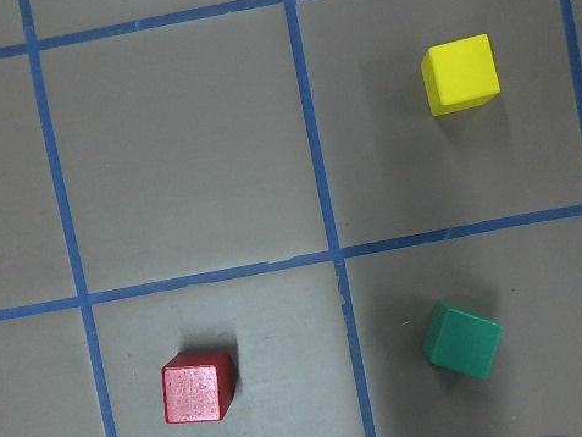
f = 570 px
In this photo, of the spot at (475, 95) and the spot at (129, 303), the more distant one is the spot at (129, 303).
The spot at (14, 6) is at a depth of 54 cm.
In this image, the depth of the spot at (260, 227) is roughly 52 cm.
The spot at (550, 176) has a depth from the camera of 50 cm.
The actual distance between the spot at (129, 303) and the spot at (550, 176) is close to 40 cm.
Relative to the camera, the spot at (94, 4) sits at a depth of 53 cm.
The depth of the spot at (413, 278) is 51 cm.
